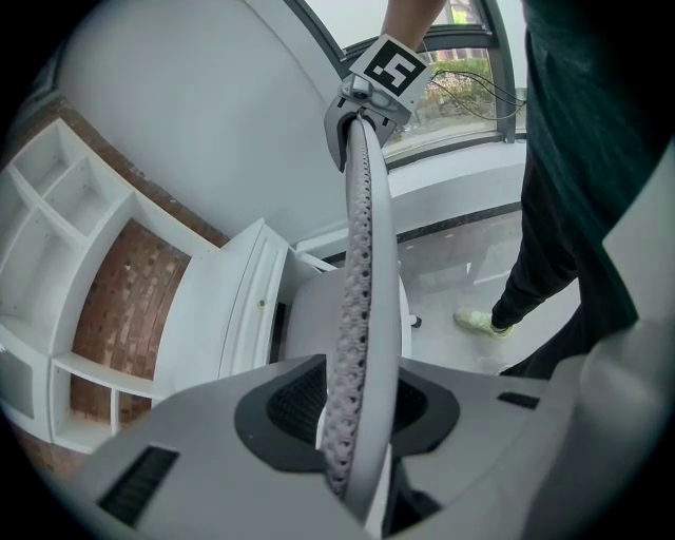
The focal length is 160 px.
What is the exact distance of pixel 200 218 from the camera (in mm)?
872

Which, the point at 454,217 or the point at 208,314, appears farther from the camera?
the point at 454,217

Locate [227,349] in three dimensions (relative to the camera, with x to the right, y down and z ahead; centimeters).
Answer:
(-29.0, 20.3, 33.7)

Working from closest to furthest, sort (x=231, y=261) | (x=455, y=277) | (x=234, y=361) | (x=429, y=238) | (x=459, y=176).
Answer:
(x=234, y=361), (x=231, y=261), (x=459, y=176), (x=455, y=277), (x=429, y=238)

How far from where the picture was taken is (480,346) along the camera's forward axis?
0.61 m

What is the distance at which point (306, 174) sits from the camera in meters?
0.69

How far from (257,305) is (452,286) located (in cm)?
98.2

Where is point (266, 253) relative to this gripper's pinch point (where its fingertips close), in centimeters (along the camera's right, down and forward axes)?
(-27.3, -11.8, 43.3)

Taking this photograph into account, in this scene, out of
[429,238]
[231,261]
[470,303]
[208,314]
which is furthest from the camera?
[429,238]

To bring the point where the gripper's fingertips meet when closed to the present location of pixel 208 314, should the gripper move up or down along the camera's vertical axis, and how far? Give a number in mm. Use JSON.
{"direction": "down", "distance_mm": 94}

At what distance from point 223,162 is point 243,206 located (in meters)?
0.28

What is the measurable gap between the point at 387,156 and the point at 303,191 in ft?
2.01

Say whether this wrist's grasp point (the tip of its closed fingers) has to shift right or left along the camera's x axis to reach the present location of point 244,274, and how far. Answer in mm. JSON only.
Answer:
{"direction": "left", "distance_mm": 300}

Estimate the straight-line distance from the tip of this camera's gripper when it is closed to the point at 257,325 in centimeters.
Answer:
43.6

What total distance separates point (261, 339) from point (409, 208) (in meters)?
0.94

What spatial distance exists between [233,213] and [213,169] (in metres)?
0.31

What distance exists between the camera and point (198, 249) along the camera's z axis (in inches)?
26.66

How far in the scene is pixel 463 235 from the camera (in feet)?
2.91

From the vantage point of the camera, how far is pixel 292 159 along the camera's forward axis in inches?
24.56

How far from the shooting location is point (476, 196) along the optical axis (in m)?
0.70

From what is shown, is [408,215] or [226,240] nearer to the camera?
[408,215]

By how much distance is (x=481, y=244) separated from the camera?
31.72 inches

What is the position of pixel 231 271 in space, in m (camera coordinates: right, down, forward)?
(-0.372, 0.001, 0.487)

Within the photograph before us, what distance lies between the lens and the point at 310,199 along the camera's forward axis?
2.666 feet

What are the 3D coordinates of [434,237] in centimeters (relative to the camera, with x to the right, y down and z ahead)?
(65.3, -23.3, 99.3)

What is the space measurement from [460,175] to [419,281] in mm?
645

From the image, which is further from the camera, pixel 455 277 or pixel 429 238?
pixel 429 238
